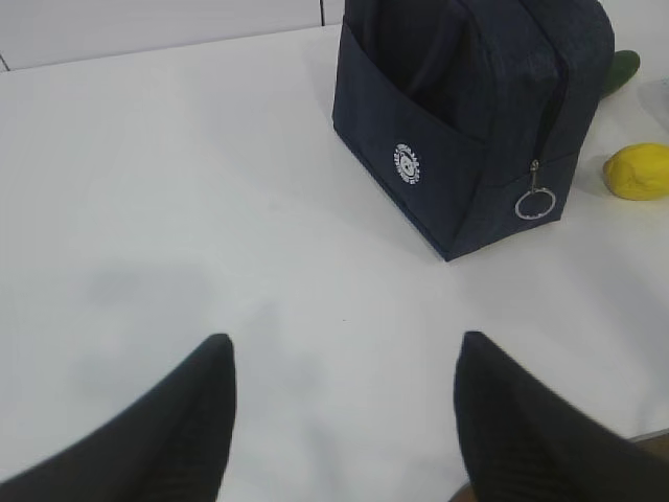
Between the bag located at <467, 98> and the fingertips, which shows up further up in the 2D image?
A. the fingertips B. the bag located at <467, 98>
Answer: B. the bag located at <467, 98>
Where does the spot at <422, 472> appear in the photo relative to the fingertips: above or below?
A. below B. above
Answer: A. below
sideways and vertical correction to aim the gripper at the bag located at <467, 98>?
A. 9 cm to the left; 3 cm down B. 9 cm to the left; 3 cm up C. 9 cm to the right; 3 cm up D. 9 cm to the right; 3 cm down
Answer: C. 9 cm to the right; 3 cm up
